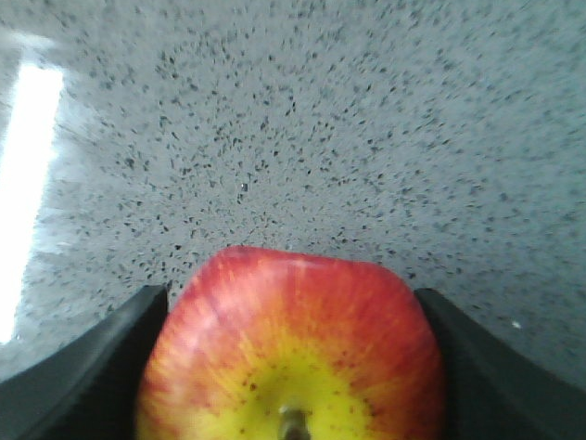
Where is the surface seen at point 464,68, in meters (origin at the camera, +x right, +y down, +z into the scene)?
(0.072, -0.064, 0.192)

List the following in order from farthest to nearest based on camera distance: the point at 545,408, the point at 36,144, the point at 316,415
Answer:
the point at 36,144, the point at 316,415, the point at 545,408

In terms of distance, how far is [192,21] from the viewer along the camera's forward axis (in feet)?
0.604

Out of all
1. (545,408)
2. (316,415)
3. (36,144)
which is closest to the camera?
(545,408)

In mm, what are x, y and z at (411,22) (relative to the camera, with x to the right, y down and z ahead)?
(50, -83, 191)

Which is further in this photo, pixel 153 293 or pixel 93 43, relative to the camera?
pixel 93 43

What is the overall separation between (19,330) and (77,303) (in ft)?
0.074

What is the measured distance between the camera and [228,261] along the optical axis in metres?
0.097

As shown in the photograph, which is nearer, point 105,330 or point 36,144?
point 105,330

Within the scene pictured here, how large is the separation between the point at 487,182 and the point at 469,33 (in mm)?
64

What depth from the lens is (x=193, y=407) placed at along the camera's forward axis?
0.283 feet

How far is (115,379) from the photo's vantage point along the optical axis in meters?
0.084

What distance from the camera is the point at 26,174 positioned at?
0.175 m

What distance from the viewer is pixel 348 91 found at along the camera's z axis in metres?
0.187

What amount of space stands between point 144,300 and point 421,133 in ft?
0.436

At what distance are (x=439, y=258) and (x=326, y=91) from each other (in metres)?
0.082

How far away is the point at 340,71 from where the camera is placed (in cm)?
18.8

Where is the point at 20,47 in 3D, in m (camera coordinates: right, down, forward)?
(-0.106, -0.067, 0.178)

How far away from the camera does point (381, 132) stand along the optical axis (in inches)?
7.38

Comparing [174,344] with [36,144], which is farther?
[36,144]

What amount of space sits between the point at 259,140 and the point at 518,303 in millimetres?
123

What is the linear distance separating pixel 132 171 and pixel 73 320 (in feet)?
0.195

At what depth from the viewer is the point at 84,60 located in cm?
17.9
